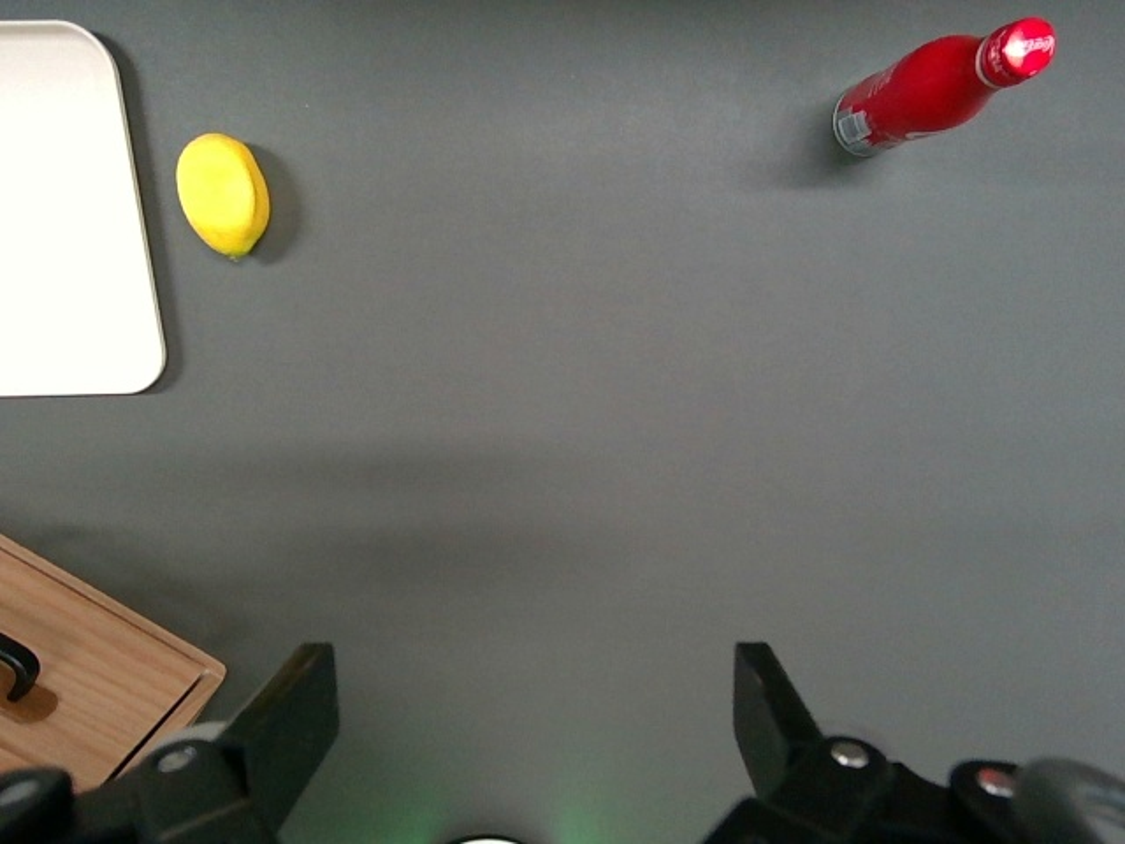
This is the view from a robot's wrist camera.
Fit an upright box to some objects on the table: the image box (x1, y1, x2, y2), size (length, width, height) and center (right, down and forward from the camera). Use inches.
red bottle: [833, 18, 1055, 156]; [1.9, 1.4, 7.7]; [8.6, -8.0, 16.5] in

